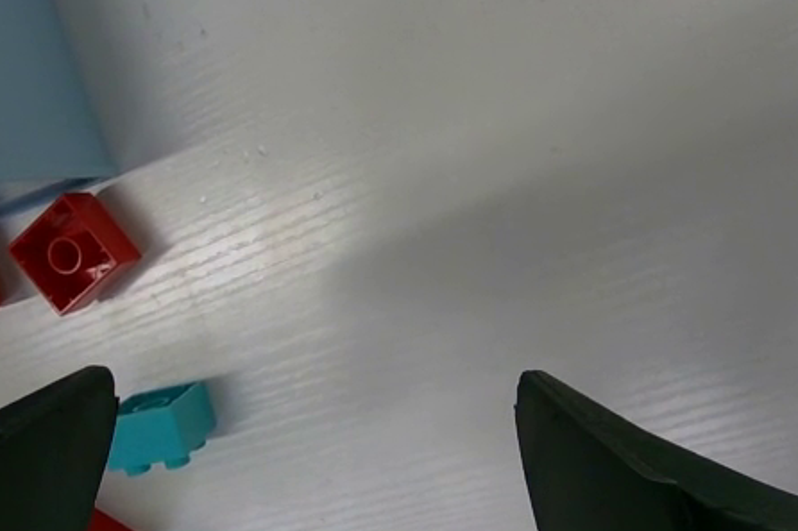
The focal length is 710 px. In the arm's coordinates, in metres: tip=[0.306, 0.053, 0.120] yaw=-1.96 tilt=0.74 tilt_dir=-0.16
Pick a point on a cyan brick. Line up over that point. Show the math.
Cyan brick: pixel (161, 422)
Going straight down, the gripper lands at: (385, 306)
Offset right in the image ≈ -0.072 m
Offset up in the image ≈ -0.038 m
Image right, in the arm's axes = (cos(yaw), sin(yaw)) = (cos(-1.96), sin(-1.96)) = (-0.379, -0.925)
Image up, in the arm's axes = (-sin(yaw), cos(yaw)) = (0.925, -0.379)
Move = offset right × image right + offset up × image up = -0.072 × (-0.379, -0.925) + (-0.038) × (0.925, -0.379) = (-0.008, 0.081) m
Target = tip + move = (0.306, 0.053) + (-0.008, 0.081) = (0.298, 0.134) m
Length of the move = √((-0.008)² + 0.081²) = 0.081 m
Already lined up (within 0.02 m)? 0.081 ≥ 0.02, so no
